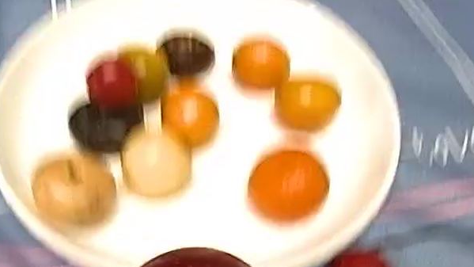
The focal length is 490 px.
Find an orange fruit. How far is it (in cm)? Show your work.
Location: (287, 186)
Endpoints: (248, 185), (328, 185)
Apparent size = 328 − 248 = 80 px
Real size ≈ 4.3 cm
Depth = focal length × real size ÷ apparent size = 490 × 4.3 ÷ 80 = 26.3 cm
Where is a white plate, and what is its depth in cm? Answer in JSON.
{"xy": [36, 89], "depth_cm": 31.1}
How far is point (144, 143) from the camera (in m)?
0.260
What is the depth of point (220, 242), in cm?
26.4
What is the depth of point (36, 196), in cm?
24.7
